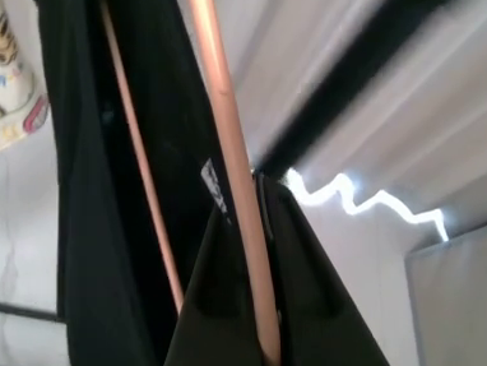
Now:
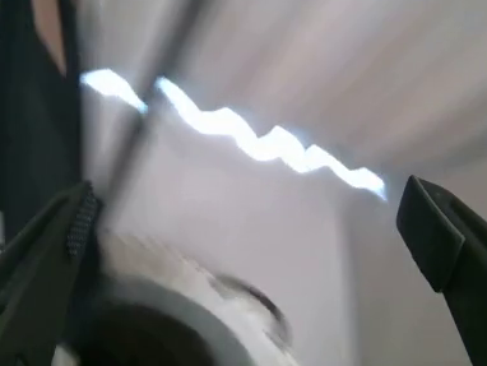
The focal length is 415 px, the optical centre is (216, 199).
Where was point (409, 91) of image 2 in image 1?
[478, 130]
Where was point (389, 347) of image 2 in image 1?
out of view
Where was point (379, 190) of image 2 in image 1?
[445, 230]
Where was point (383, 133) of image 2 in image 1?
[447, 171]
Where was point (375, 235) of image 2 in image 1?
[443, 280]
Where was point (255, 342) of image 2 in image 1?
out of view
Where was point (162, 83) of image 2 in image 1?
hidden
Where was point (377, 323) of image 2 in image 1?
out of view
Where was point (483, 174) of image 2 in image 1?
out of view
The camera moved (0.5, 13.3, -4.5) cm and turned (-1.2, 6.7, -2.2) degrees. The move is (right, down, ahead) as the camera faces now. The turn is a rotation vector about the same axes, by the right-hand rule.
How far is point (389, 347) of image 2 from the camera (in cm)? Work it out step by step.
In image 1: out of view, so can't triangulate
Depth by eye ~ 127.4 cm
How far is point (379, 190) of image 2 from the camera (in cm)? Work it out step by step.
In image 1: (445, 230)
Lens distortion: small
Corrected for the turn = (445, 230) rotated by (1.2, -6.7, 2.2) degrees = (384, 227)
Disparity in y = 227 - 190 = 37 px
Pixels from centre = 227 - 199 = 28 px
Depth = (focal length * move down - pixels from centre * move ahead) / disparity = (415 * 13.3 - 28 * (-4.5)) / 37 = (5519.5 - (-126)) / 37 = 5645.5 / 37 = 152.6 cm
